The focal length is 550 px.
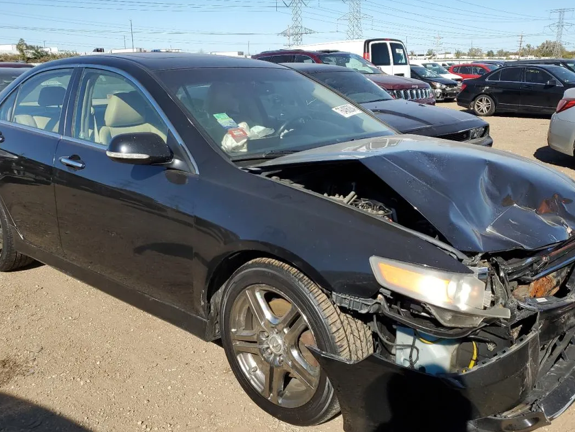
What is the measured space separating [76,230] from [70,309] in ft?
2.53

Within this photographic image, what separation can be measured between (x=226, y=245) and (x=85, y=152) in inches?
51.9

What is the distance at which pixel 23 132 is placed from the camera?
3.95m

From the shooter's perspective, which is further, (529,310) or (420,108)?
(420,108)

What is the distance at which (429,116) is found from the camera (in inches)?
274

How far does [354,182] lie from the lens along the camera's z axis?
2986 mm

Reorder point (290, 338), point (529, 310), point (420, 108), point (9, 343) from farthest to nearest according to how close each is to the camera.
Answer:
point (420, 108)
point (9, 343)
point (290, 338)
point (529, 310)

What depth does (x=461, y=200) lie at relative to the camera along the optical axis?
8.09ft

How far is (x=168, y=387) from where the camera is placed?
303 centimetres

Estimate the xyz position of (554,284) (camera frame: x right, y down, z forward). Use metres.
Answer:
(1.22, 0.31, 2.51)

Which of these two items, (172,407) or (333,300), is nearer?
(333,300)

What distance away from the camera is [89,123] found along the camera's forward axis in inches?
138

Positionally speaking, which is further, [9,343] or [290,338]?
[9,343]

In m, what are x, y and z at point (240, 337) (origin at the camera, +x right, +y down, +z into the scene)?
(-0.23, 0.60, 2.76)

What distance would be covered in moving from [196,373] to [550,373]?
1.83 meters

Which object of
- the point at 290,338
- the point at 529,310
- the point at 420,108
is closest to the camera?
the point at 529,310

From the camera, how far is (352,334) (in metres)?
2.31

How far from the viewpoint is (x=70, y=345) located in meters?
3.50

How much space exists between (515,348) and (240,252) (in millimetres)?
1261

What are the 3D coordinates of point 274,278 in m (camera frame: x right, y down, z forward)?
(-0.06, 0.27, 2.46)

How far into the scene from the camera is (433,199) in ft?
7.94

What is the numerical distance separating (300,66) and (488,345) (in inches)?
293

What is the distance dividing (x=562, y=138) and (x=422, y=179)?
20.9 ft
